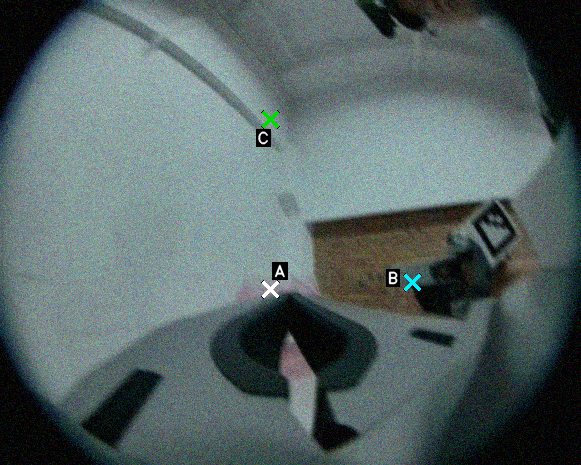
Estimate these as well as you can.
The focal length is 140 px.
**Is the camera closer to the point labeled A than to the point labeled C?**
Yes

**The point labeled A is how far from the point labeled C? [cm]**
132.6

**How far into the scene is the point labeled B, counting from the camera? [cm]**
14.0

